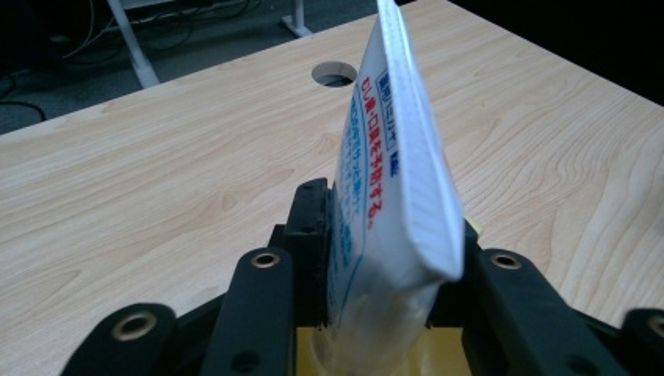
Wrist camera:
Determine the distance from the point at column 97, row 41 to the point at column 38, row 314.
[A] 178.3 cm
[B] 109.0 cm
[A] 178.3 cm
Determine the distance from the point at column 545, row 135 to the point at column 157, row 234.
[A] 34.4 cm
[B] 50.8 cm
[A] 34.4 cm
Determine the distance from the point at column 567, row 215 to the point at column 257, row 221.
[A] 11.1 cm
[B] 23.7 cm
[B] 23.7 cm
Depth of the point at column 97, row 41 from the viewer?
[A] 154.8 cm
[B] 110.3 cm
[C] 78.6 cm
[A] 154.8 cm
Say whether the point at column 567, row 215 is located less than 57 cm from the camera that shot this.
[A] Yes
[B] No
[A] Yes
